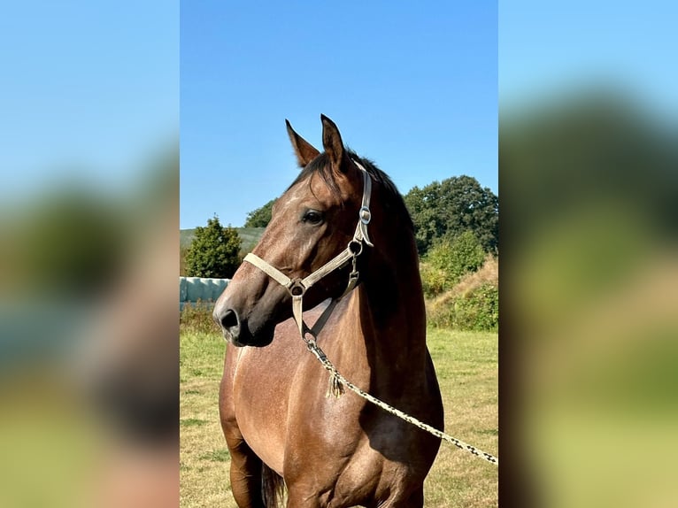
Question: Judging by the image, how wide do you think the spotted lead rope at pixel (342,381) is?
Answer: 0.02 meters

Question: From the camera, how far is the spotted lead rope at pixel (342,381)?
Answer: 2.35 meters

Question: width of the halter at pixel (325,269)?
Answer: 0.30 meters

